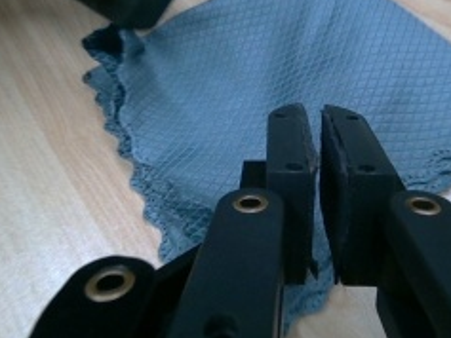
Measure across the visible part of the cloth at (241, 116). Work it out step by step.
True size ≈ 11.9 cm
Opposite edges: (134, 163), (435, 34)
Apparent size = √((435 - 134)² + (163 - 34)²) = 327 px
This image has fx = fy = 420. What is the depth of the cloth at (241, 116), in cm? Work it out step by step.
Depth = focal length × true size / apparent size = 420 × 11.9 / 327 = 15.3 cm
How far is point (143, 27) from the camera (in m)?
0.140
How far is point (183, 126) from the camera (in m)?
0.145
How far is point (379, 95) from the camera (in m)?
0.144
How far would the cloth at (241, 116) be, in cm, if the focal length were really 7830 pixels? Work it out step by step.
Depth = focal length × true size / apparent size = 7830 × 11.9 / 327 = 284.9 cm
